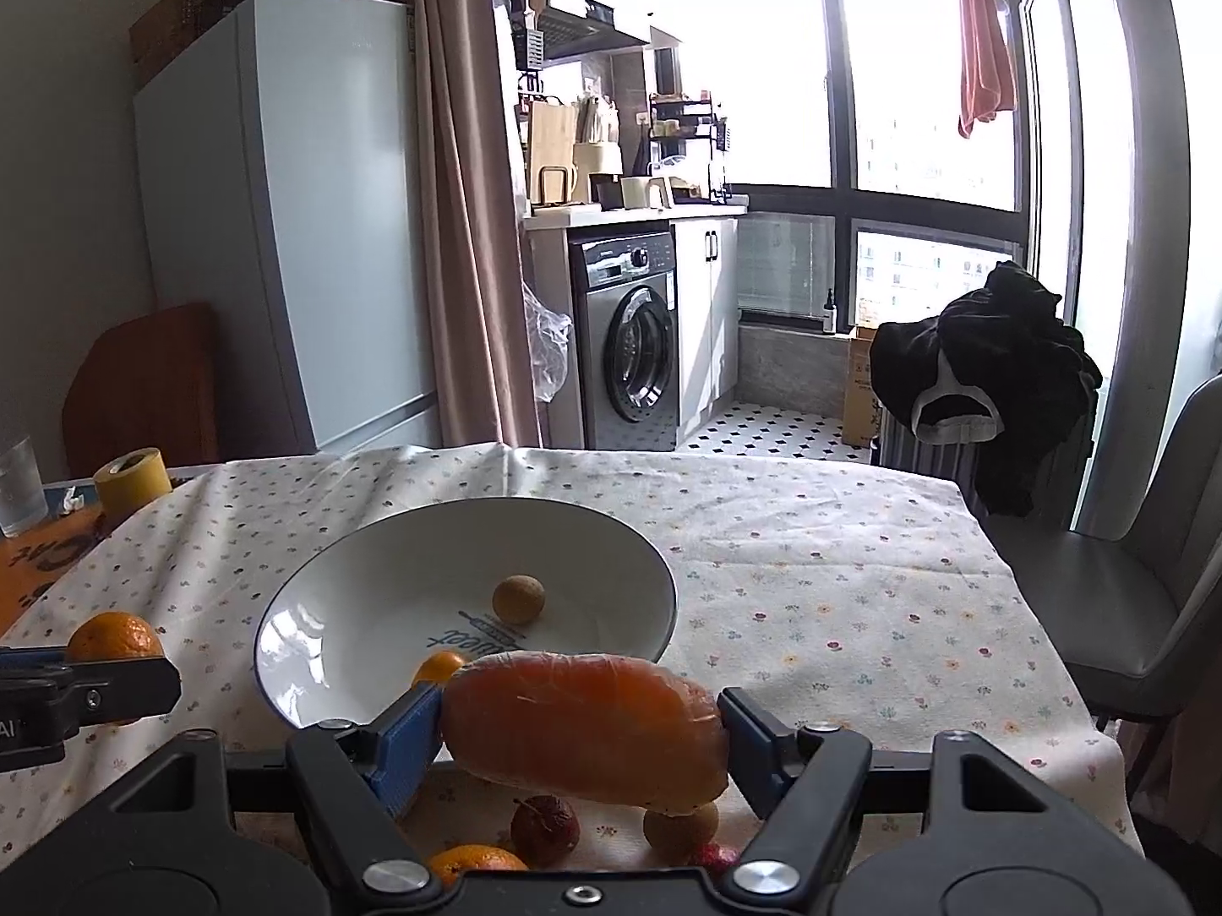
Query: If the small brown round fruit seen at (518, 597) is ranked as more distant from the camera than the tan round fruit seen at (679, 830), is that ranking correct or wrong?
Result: Correct.
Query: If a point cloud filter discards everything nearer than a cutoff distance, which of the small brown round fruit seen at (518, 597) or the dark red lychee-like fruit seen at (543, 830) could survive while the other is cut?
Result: The small brown round fruit.
